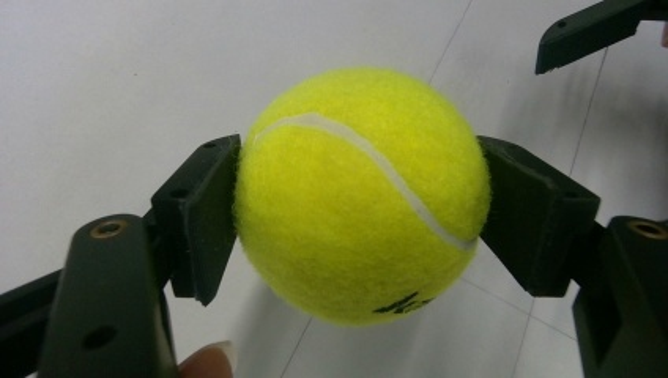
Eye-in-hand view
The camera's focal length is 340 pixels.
The tennis ball sits 8cm from the camera.
The true width of the tennis ball is 7cm.
